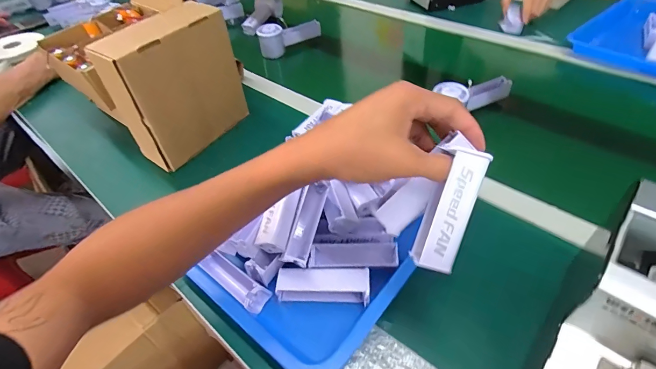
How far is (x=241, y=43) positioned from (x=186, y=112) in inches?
25.19

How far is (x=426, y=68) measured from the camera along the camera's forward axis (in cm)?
106.7

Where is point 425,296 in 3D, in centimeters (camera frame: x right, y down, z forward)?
(11.2, 12.8, 41.3)

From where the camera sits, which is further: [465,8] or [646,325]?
[465,8]

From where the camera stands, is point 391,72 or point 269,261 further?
point 391,72

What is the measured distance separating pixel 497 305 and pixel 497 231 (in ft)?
0.263

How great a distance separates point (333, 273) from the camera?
0.400 meters

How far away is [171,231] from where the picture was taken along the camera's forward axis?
11.43 inches

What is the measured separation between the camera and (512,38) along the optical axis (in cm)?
84.2

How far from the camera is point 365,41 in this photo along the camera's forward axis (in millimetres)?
1727

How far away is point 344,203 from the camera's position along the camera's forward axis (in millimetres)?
432

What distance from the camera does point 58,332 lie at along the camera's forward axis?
25.6cm

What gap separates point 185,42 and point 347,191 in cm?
31.0

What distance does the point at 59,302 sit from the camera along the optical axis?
0.263 metres

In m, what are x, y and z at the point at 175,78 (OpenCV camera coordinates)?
(-0.217, -0.150, 0.508)

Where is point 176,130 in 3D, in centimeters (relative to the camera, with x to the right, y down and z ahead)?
(-23.1, -8.2, 54.6)

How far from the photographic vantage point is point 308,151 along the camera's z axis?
0.263 meters

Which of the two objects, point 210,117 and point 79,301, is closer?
point 79,301

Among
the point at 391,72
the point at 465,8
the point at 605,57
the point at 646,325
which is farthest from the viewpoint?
the point at 391,72

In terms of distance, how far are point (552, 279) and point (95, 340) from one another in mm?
731

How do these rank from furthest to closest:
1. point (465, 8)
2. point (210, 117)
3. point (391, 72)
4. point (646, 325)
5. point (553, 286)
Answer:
point (391, 72), point (465, 8), point (210, 117), point (553, 286), point (646, 325)

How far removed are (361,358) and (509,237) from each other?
0.210m

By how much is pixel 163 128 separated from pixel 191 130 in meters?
0.047
